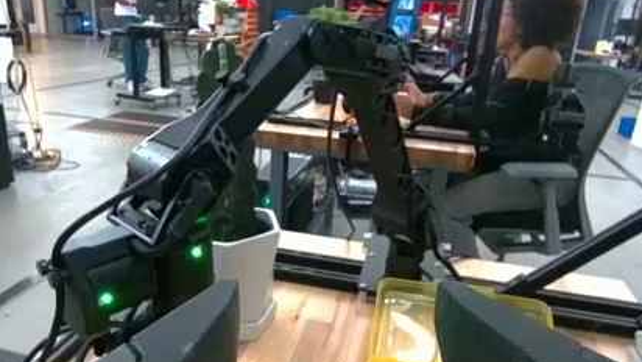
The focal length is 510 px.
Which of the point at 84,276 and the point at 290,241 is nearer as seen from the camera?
the point at 84,276

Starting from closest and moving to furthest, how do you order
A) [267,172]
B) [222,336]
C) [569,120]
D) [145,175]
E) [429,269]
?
[222,336] < [145,175] < [429,269] < [569,120] < [267,172]

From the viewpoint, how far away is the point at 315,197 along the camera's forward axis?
280.9cm

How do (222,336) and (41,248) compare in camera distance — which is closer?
(222,336)

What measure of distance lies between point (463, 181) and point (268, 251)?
45.37 inches

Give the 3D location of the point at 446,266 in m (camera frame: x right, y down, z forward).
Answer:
(0.181, 0.124, 0.732)

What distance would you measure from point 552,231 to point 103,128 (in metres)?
4.70

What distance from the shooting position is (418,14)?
3.35 meters

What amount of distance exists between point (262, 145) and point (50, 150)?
3.06 m

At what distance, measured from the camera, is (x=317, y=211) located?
276.5 cm

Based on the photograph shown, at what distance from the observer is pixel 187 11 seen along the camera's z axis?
5.45m

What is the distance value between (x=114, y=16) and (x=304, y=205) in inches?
163.27

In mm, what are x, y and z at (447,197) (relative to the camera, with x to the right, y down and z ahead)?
(409, 55, 1651)

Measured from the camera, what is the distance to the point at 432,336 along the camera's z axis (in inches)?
24.71

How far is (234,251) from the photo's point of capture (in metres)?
0.58

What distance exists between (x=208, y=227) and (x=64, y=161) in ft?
14.03

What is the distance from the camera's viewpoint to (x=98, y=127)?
17.033 feet

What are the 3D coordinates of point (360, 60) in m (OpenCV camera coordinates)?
(0.037, -0.115, 0.495)

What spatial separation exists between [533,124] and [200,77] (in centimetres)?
128.4

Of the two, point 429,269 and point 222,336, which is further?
point 429,269

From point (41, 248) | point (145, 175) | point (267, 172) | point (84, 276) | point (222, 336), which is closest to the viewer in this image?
point (222, 336)

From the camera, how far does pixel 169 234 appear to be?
0.39 meters

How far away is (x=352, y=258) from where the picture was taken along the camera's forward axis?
84.2cm
